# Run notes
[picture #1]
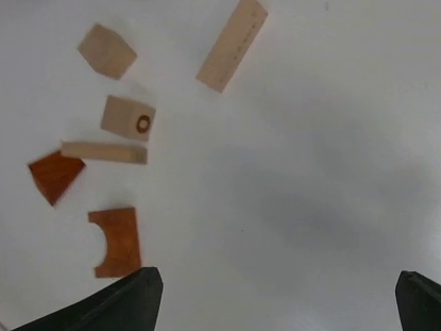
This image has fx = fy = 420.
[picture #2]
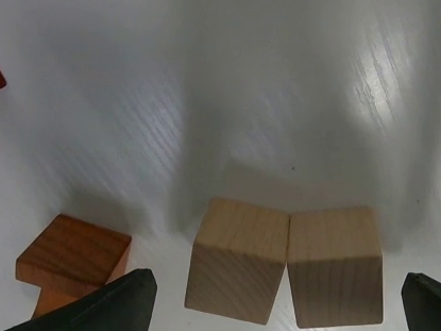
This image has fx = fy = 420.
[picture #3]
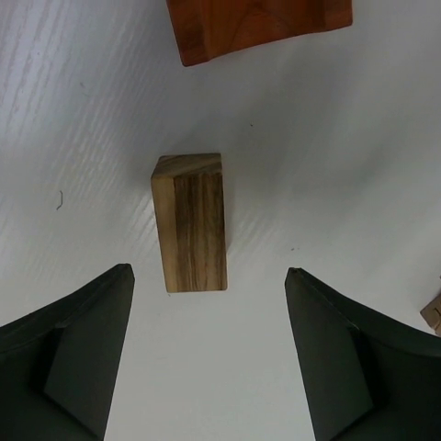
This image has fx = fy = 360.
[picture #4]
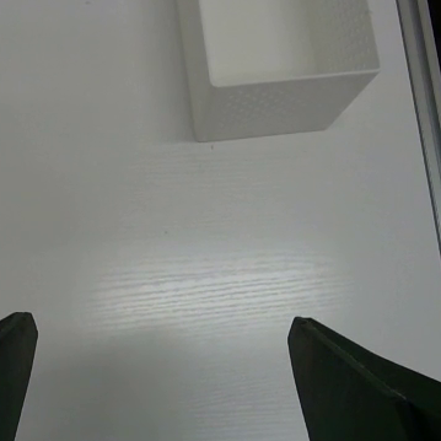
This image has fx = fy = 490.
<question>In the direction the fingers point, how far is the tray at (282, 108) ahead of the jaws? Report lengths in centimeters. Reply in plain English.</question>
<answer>Along where the gripper points, the separation between its tips and the tray at (282, 108) is 24.3 cm.</answer>
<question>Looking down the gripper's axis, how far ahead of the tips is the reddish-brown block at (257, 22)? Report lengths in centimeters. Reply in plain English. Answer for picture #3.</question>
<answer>Along the tool axis, the reddish-brown block at (257, 22) sits beyond the tool tip by 6.6 cm.</answer>
